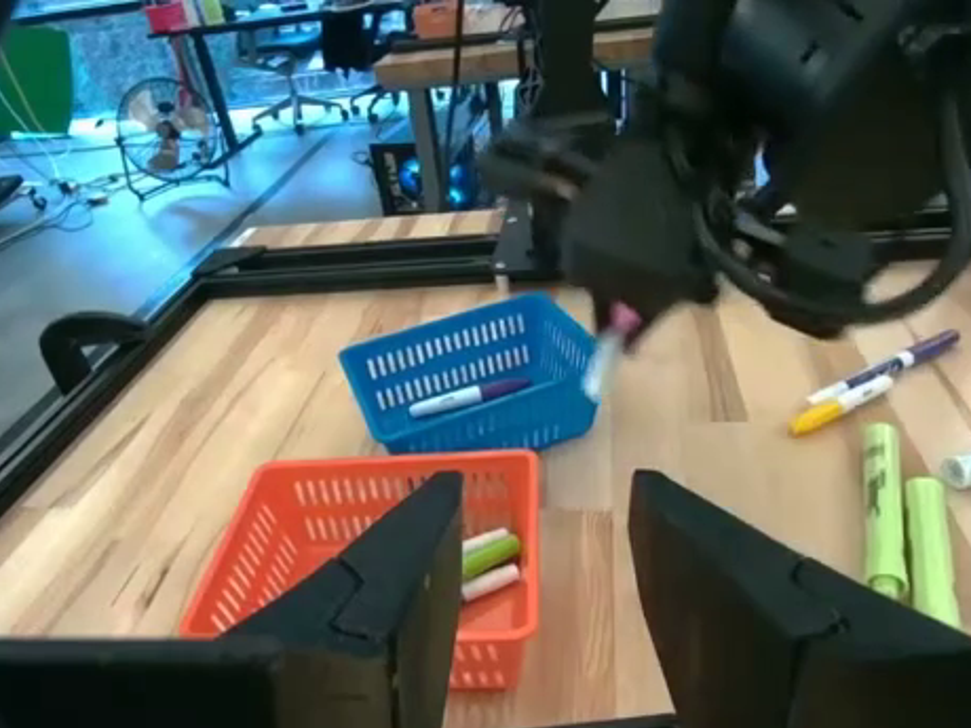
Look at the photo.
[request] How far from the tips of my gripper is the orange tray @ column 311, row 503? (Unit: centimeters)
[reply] about 29.3 centimeters
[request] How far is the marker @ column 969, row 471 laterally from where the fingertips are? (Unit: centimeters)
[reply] right: 24.4 centimeters
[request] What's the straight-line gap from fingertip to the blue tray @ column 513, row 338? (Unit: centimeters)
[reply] about 39.8 centimeters
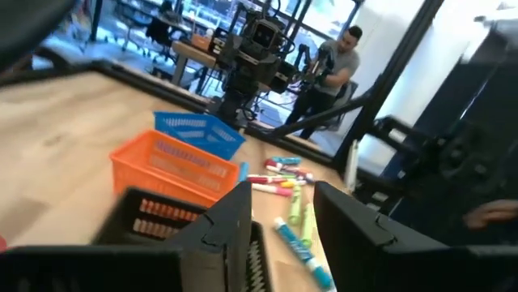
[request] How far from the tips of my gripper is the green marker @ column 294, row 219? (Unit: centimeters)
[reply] about 34.4 centimeters
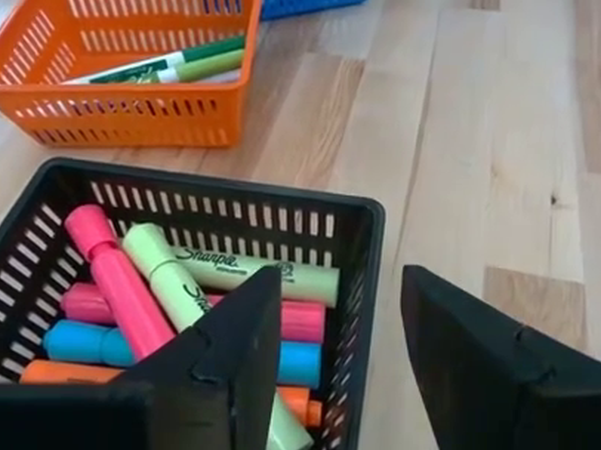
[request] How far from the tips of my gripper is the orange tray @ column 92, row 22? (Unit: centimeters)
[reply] about 30.3 centimeters
